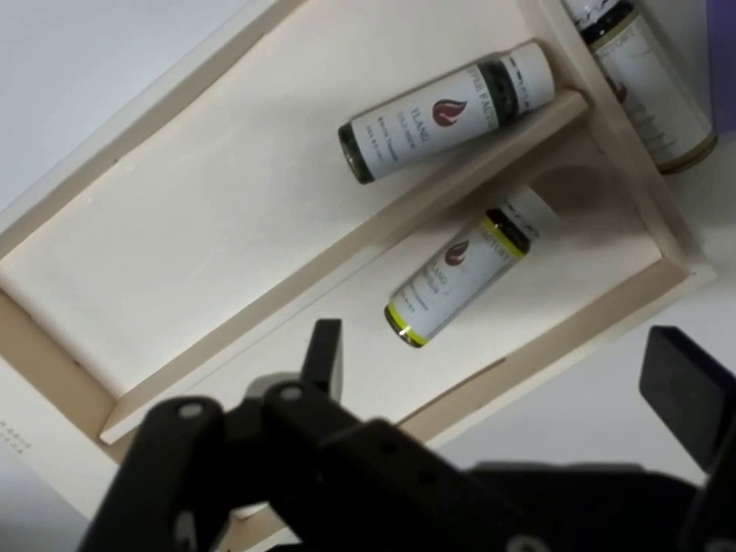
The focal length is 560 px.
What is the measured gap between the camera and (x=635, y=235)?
231mm

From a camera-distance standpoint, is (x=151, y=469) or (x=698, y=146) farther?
(x=698, y=146)

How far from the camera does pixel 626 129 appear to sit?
198mm

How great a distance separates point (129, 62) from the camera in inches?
8.72

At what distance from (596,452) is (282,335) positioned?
0.539 feet

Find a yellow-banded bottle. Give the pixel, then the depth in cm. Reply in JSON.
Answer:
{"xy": [452, 267], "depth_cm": 21.8}

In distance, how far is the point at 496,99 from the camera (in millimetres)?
195

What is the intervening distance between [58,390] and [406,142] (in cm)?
18.2

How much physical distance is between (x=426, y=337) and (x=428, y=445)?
5.2 cm

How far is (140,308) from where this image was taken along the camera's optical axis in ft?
0.823

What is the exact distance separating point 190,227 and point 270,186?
3.8cm

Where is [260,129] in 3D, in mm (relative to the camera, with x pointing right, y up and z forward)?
(-42, 58, 223)

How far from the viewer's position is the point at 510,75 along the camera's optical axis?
0.637ft

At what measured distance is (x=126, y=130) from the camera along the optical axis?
0.206 metres

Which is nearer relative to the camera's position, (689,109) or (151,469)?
(151,469)

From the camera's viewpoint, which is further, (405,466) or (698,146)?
(698,146)

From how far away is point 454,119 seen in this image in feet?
0.642

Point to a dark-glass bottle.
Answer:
(434, 122)

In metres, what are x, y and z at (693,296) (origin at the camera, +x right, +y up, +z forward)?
(0.144, -0.009, 0.244)
